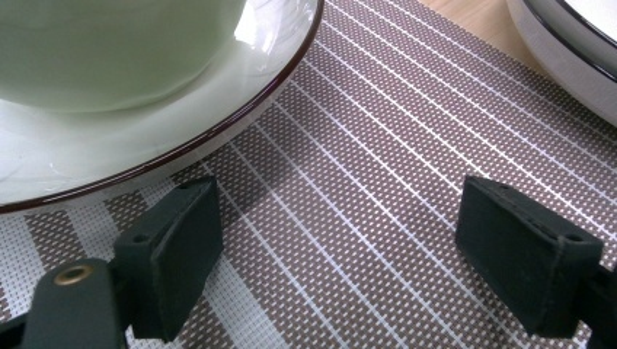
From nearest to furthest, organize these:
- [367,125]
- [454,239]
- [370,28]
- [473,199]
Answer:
[473,199] → [454,239] → [367,125] → [370,28]

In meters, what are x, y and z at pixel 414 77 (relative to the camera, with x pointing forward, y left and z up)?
(0.139, -0.046, 0.043)

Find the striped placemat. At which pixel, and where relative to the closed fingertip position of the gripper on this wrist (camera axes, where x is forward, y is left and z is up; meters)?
(364, 146), offset (0.007, -0.012, 0.018)

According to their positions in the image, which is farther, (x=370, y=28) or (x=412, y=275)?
(x=370, y=28)

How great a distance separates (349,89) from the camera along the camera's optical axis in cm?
13.5

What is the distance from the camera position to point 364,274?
0.097m

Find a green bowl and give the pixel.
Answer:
(93,50)

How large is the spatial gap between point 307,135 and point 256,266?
5.3 centimetres

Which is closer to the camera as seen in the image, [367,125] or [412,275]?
[412,275]

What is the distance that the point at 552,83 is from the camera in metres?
0.138

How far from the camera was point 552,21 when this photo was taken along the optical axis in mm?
106

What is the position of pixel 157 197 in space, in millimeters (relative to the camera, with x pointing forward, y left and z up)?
(105, 51, -8)

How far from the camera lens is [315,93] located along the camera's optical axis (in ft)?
0.440

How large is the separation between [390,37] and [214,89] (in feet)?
0.289

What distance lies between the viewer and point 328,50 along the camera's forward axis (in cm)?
14.8

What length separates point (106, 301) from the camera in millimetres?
51

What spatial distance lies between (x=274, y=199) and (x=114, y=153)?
0.200 feet

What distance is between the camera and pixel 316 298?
9.4 cm

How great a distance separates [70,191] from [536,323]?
0.348ft
